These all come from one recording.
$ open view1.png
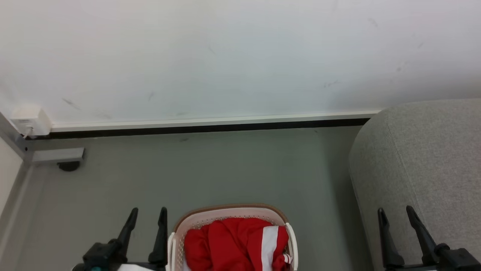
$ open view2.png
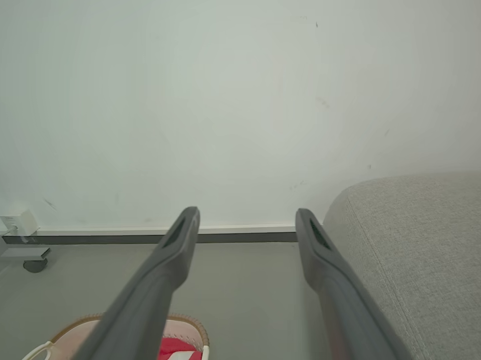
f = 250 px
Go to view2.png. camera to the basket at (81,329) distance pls About 44.1cm.
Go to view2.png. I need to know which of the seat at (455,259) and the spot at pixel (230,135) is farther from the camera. The spot at pixel (230,135) is farther.
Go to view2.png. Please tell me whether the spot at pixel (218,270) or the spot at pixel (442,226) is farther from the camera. The more distant is the spot at pixel (218,270).
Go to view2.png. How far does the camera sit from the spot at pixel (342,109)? That's 59.4cm.
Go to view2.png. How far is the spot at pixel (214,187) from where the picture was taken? I'd estimate 73.8cm.
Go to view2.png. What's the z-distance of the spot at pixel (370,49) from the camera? It's roughly 53.3cm from the lens.
